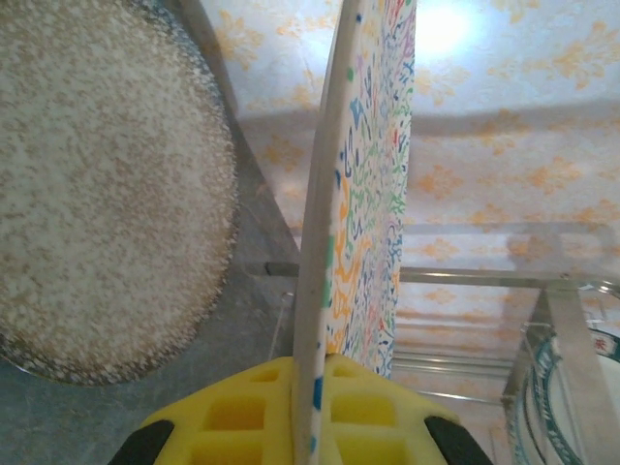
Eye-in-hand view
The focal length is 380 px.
What's the depth to the spot at <457, 62> in cm?
I'd estimate 34.8 cm.

What's the depth to the spot at <480, 433> in cm?
I'd estimate 78.6 cm.

What's the depth to the spot at <225, 315> in cm?
I'd estimate 40.9 cm.

What's the depth to the spot at <145, 144> in cm?
I'd estimate 27.2 cm.

What's the depth to the spot at <282, 207> in cm?
I'd estimate 55.6 cm.

